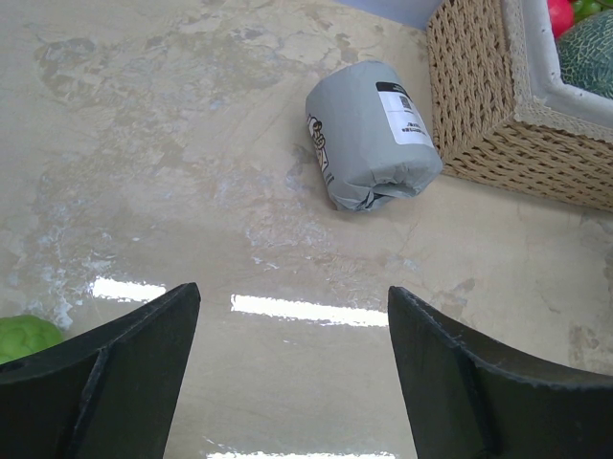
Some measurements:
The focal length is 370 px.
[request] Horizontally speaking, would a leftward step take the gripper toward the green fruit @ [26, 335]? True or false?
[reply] True.
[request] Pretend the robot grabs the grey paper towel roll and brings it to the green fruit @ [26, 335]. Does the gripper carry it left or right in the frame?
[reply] Left.
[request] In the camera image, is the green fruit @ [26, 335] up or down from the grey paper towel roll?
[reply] Down.
